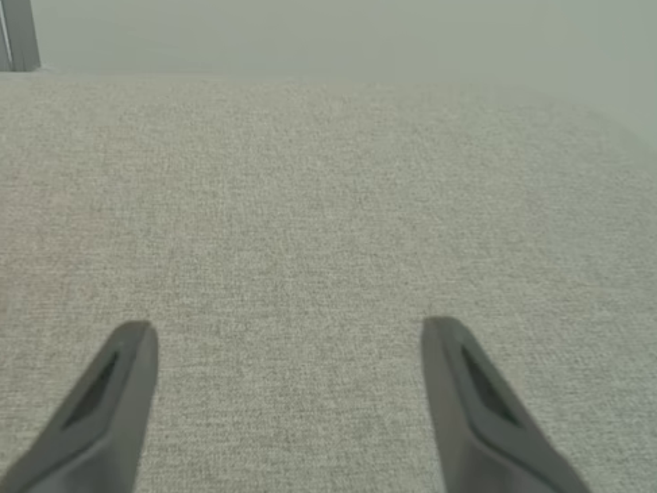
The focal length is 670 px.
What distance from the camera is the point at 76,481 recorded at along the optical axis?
0.076 metres

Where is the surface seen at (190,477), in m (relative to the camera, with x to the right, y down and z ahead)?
(-0.042, 0.071, 0.196)

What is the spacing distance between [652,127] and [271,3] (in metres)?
0.511

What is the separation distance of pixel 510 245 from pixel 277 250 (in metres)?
0.112

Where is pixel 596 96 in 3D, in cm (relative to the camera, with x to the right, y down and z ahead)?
(32.0, -17.9, 84.2)

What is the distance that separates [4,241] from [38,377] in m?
0.077

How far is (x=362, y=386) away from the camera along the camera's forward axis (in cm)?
23.5

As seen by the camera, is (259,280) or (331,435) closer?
(331,435)

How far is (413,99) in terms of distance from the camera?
44.2cm

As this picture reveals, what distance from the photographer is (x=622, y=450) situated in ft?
0.773

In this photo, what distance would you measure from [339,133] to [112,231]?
0.512 feet

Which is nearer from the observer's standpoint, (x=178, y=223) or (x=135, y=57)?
(x=178, y=223)

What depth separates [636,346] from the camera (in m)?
0.279

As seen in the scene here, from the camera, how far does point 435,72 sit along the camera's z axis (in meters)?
0.781

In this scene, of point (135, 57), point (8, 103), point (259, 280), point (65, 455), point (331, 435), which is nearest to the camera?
point (65, 455)

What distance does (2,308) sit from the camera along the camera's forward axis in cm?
23.4

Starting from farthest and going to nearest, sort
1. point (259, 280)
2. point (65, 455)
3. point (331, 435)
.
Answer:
point (259, 280), point (331, 435), point (65, 455)

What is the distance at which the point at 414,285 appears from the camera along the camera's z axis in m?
0.284

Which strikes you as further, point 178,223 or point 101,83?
point 101,83

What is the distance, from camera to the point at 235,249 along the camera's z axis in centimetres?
28.3

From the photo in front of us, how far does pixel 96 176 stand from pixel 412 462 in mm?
198

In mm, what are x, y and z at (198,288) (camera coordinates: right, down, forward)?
(-52, 17, 260)

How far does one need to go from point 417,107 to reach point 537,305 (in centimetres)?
18.5
